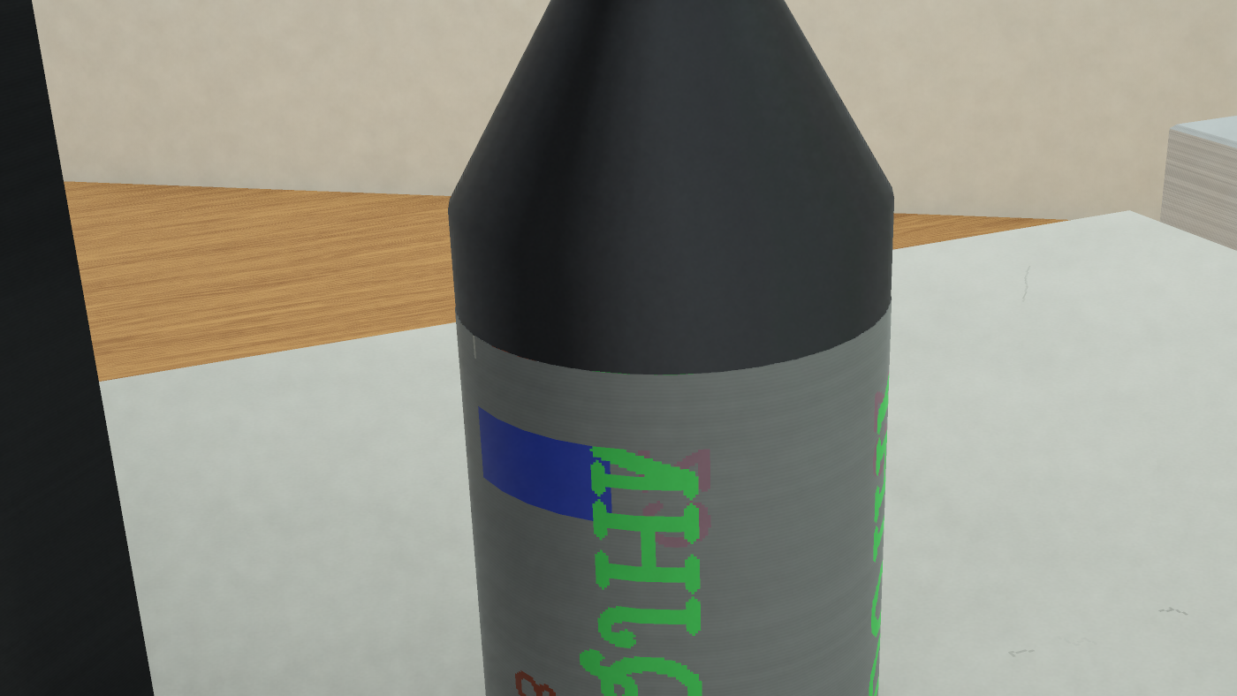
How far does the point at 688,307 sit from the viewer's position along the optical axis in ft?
0.56

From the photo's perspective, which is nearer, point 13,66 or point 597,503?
point 13,66

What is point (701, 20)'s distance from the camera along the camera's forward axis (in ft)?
0.56

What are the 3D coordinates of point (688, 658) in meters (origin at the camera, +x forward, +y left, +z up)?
(0.186, -0.009, -0.038)

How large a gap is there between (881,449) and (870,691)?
1.43 inches

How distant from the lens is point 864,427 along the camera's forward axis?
0.19m

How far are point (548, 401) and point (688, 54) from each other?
0.143 ft

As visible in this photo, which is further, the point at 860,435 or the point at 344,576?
the point at 344,576

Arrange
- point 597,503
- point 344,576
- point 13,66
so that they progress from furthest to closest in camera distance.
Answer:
point 344,576, point 597,503, point 13,66

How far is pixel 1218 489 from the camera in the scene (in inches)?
12.33

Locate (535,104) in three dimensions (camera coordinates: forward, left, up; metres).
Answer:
(0.177, 0.010, 0.029)

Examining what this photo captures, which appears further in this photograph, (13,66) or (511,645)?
(511,645)

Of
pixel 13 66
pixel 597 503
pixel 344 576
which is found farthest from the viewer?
pixel 344 576

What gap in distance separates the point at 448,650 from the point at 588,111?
0.418 feet

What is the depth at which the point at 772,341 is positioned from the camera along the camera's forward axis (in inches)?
6.81

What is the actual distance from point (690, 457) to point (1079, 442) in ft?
0.61

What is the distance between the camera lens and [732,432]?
6.91 inches

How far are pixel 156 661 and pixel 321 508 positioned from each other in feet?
0.20

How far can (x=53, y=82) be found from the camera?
123.86 inches

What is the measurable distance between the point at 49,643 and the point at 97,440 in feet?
0.08

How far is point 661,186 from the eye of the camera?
169 millimetres

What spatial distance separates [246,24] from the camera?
9.799 ft

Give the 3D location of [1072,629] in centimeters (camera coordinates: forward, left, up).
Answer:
(26.6, -8.0, -5.0)
